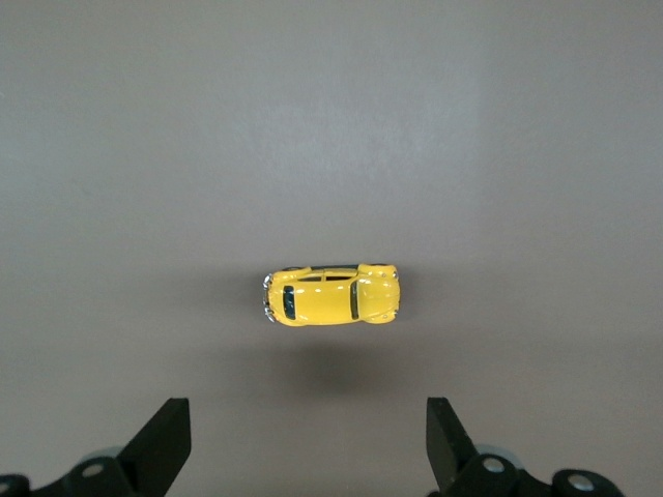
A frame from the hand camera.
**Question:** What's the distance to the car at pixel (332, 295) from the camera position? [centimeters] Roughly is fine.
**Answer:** 30 cm

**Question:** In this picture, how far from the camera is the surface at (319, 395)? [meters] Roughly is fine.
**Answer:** 0.34 m

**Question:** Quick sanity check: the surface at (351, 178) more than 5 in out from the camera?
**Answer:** yep

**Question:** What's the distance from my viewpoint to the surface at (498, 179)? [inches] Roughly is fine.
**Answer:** 12 in

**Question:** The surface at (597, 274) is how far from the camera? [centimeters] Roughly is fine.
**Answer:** 33 cm

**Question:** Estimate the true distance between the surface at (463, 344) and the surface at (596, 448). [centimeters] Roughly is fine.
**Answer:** 15 cm

